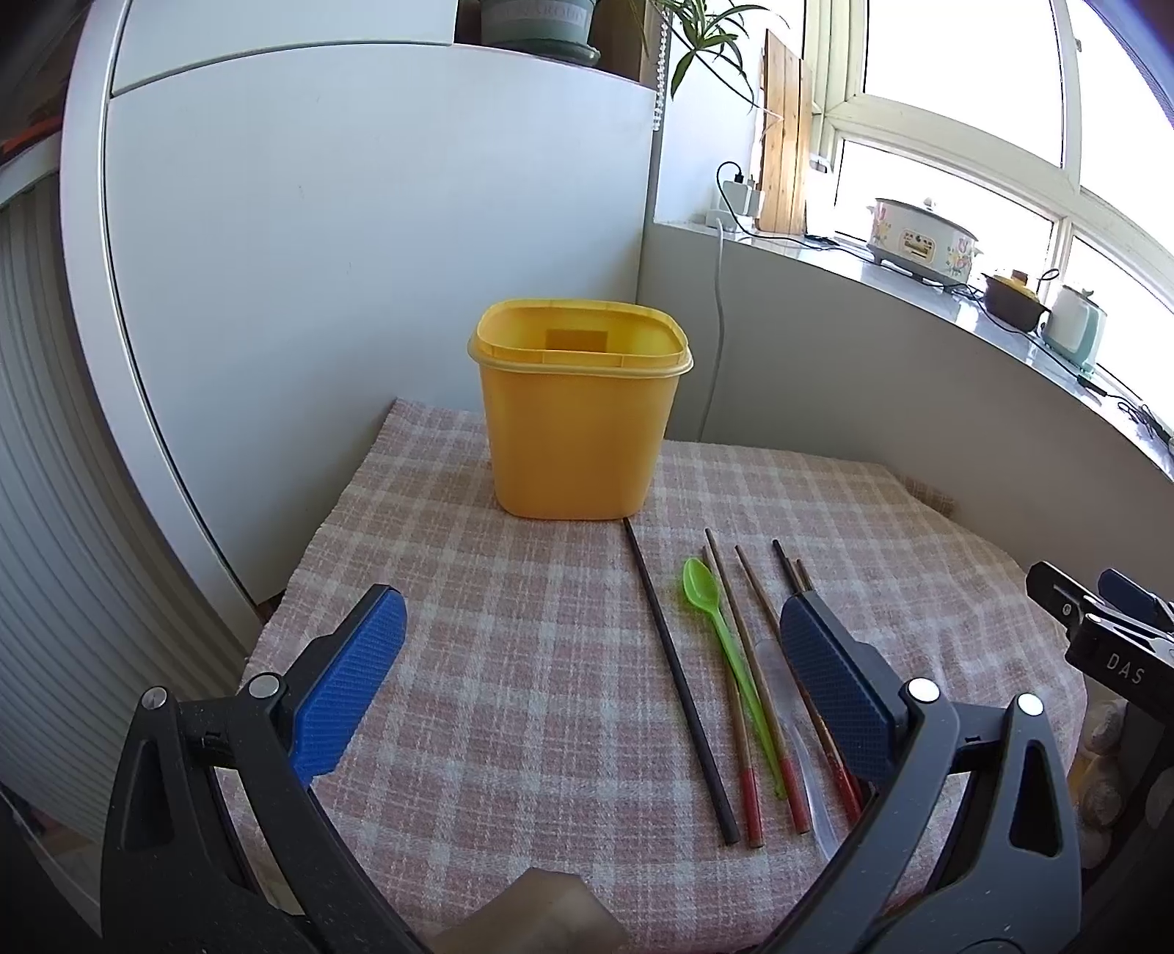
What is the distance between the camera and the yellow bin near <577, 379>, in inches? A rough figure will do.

10 in.

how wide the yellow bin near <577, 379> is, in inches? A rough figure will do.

5 in.

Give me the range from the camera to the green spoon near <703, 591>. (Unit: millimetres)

284 mm.

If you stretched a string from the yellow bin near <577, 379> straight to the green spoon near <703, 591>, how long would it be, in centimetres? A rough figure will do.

16 cm.

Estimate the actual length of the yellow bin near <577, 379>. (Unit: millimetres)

169 mm.

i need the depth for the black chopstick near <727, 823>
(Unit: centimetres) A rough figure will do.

17 cm.

